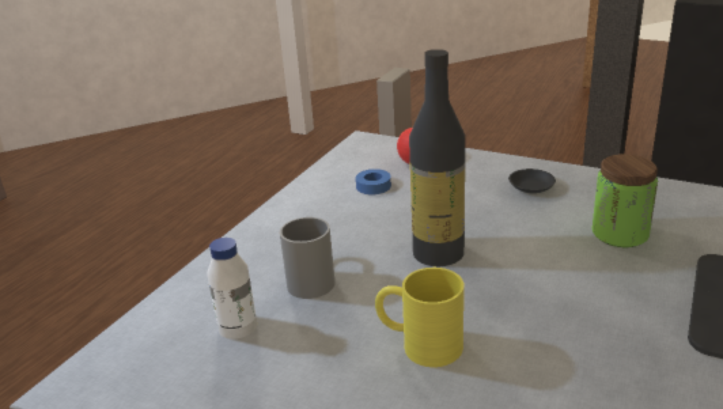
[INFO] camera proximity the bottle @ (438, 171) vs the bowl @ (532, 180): bottle
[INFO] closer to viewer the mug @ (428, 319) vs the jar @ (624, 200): mug
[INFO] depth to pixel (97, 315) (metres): 2.45
